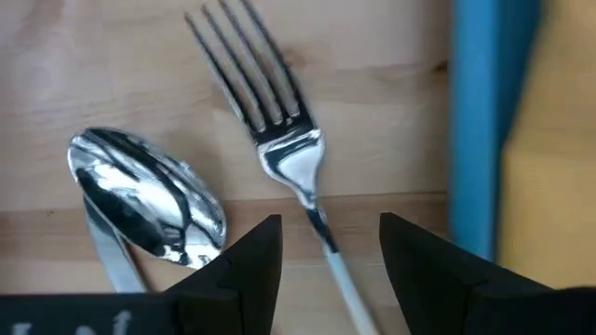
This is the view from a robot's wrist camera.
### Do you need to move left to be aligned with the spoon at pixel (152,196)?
yes

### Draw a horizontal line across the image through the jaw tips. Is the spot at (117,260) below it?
Yes.

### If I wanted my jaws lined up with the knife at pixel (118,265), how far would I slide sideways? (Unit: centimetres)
Seen from the wrist camera, the knife at pixel (118,265) is offset from the fingertips by 9.6 centimetres left.

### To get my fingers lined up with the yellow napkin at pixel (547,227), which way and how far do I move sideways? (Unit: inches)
Compared with the fingertips, the yellow napkin at pixel (547,227) sits off to the side by 3.0 inches right.

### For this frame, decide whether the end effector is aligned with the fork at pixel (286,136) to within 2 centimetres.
no

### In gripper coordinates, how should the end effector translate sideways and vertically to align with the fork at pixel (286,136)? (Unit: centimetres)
Aligning the claw with the fork at pixel (286,136) in the gripper frame takes 1.6 centimetres left and 2.7 centimetres up.

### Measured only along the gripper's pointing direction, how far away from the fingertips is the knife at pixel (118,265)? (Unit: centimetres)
Measured along the approach axis, the fingertips are short of the knife at pixel (118,265) by 2.1 centimetres.

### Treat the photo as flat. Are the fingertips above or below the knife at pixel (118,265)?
In the photo, the fingertips are above the knife at pixel (118,265).

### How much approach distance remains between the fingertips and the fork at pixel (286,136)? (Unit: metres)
Counting only the direction the gripper points, the fork at pixel (286,136) is ahead of the jaw tips by 0.023 metres.

